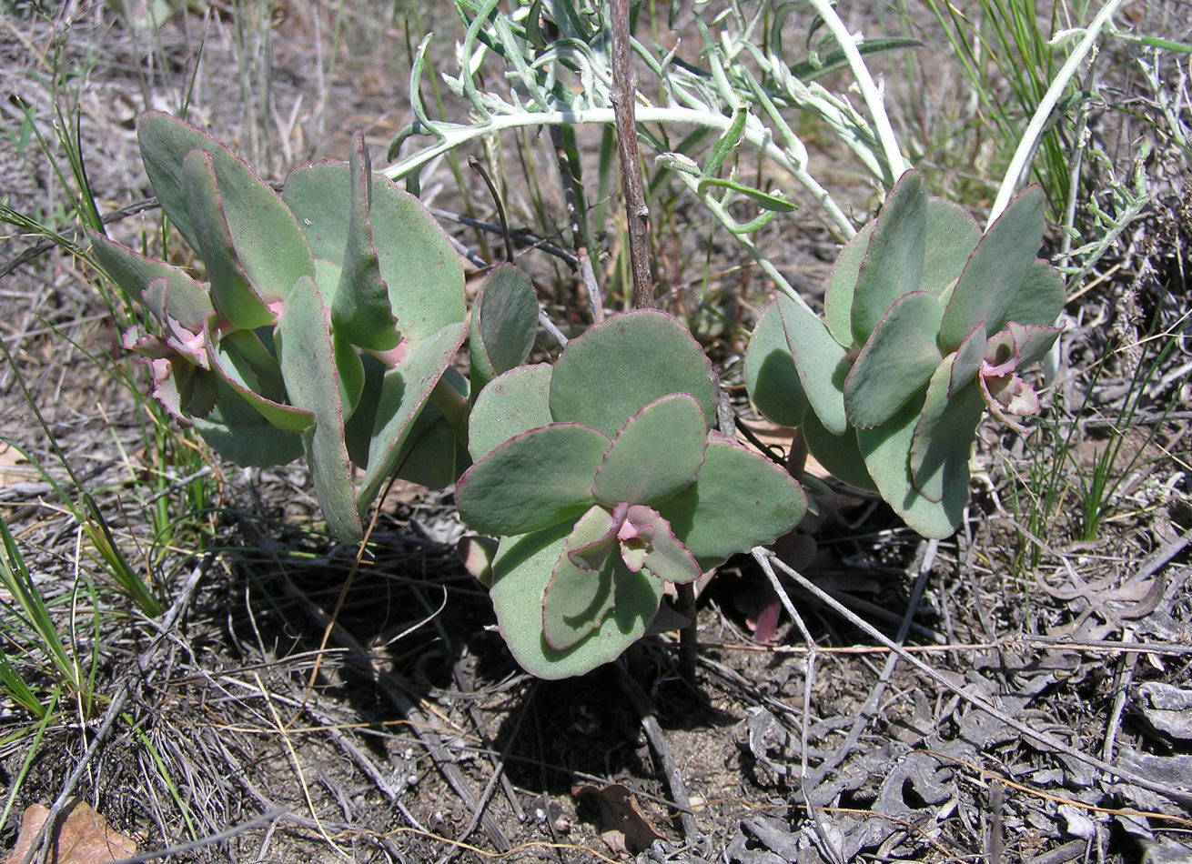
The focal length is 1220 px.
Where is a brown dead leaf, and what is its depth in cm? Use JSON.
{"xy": [619, 818], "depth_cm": 27.7}
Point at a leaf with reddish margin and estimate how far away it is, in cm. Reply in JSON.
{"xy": [319, 400], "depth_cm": 22.4}
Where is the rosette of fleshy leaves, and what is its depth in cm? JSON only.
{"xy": [299, 316], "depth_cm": 22.7}
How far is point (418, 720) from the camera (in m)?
0.301
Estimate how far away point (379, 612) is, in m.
0.330
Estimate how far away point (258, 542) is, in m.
0.339
